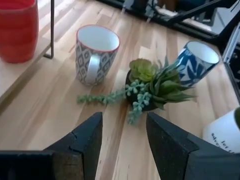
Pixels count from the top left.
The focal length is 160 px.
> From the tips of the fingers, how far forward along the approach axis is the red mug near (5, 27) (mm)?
144 mm in the pointing direction.
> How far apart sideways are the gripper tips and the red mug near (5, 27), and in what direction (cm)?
Something like 16.0 cm left.
